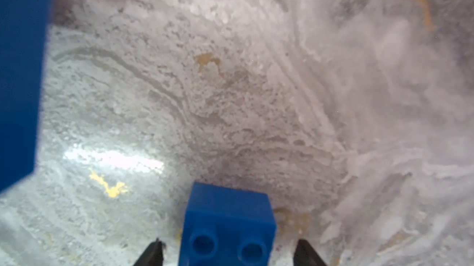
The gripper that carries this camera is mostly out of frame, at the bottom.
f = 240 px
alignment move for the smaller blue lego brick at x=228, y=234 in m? The move is 0.001 m to the right and 0.018 m up.
